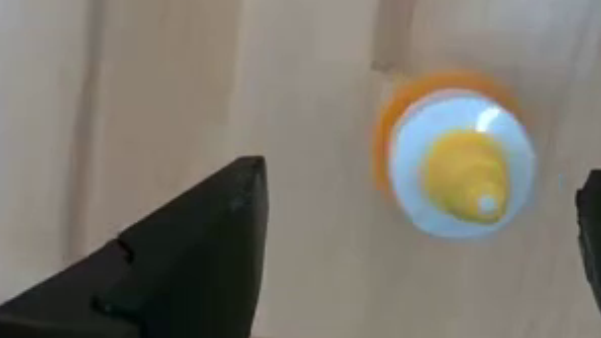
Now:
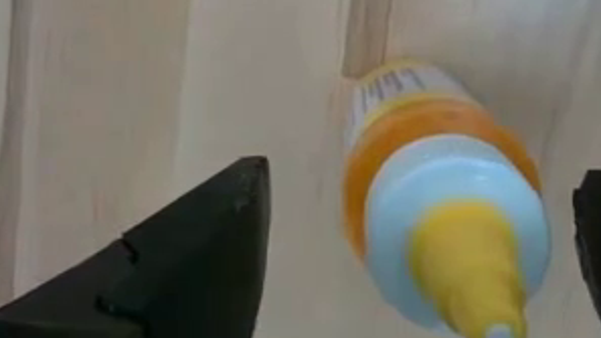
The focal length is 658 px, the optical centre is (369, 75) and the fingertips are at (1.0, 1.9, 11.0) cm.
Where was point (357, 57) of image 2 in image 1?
[384, 53]
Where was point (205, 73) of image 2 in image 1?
[254, 68]
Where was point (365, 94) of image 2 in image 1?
[391, 84]
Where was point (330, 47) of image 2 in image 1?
[361, 45]
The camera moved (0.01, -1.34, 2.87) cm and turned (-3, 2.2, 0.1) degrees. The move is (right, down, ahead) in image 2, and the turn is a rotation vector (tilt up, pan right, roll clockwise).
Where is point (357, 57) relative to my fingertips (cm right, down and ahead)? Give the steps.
Same point in image 1: (384, 53)
Lens distortion: small
Without the rotation = (384, 53) rotated by (3, -2.2, -0.1) degrees = (359, 18)
Parallax in y = 18 - 57 = -39 px
Pixels from centre = 18 - 75 = -57 px
Depth = (focal length * move down - pixels from centre * move ahead) / parallax = (658 * (-1.34) - (-57) * 2.87) / (-39) = (-881.72 - (-163.59)) / (-39) = -718.13 / (-39) = 18.4 cm
Right of the camera = (x - centre x) * depth / focal length = (357 - 369) * 18.4 / 658 = -0.3 cm
Down from the camera = (y - centre y) * depth / focal length = (57 - 75) * 18.4 / 658 = -0.5 cm
Offset = (right, down, depth) - fingertips = (-0.3, -0.5, 18.4) - (1.0, 1.9, 11.0) = (-1.3, -2.4, 7.4) cm
Between the fingers? no
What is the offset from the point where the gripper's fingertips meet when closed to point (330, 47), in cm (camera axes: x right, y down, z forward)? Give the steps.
Same point in image 1: (361, 45)
Lens distortion: small
Without the rotation = (361, 45) rotated by (3, -2.2, -0.1) degrees = (336, 10)
Parallax in y = 10 - 47 = -37 px
Pixels from centre = 10 - 75 = -65 px
Depth = (focal length * move down - pixels from centre * move ahead) / parallax = (658 * (-1.34) - (-65) * 2.87) / (-37) = (-881.72 - (-186.55)) / (-37) = -695.17 / (-37) = 18.8 cm
Right of the camera = (x - centre x) * depth / focal length = (330 - 369) * 18.8 / 658 = -1.1 cm
Down from the camera = (y - centre y) * depth / focal length = (47 - 75) * 18.8 / 658 = -0.8 cm
Offset = (right, down, depth) - fingertips = (-1.1, -0.8, 18.8) - (1.0, 1.9, 11.0) = (-2.1, -2.7, 7.8) cm
Between the fingers? no
